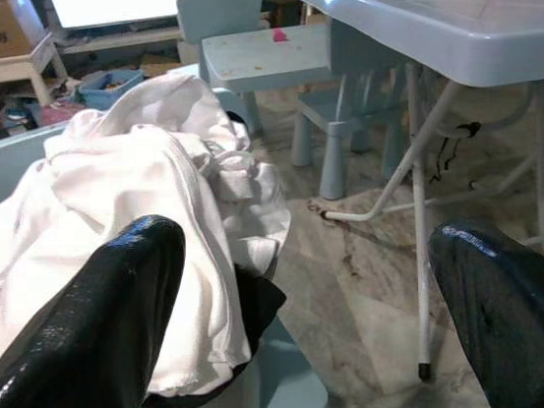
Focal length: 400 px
For my depth test, please say which of the spot at (355, 330) and the spot at (251, 290) is the farther object.

The spot at (355, 330).

Find the distance between the spot at (306, 68) and the camera. Measure in millimeters. A rough figure will do. Write numbers in words.

One thousand one hundred forty-three millimetres.

Q: distance between the spot at (374, 223) and the spot at (355, 330) (millimeters)? A rough figure will do. Write numbers in words.

Four hundred fourteen millimetres.

